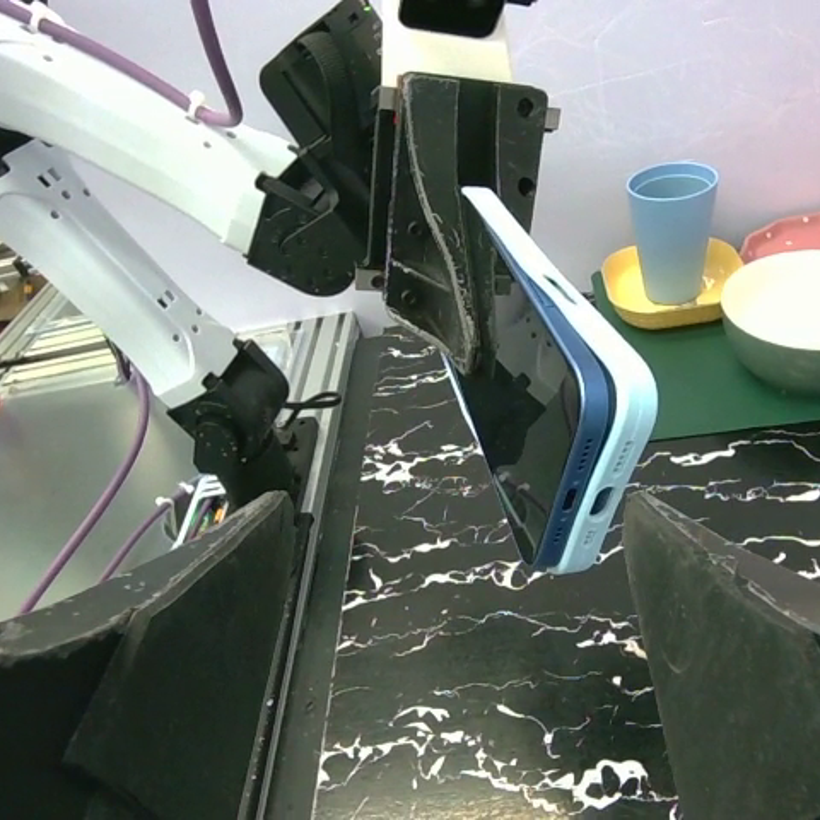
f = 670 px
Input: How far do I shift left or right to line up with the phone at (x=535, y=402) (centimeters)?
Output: 2.3 cm right
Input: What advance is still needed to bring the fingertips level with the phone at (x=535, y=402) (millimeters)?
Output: 48 mm
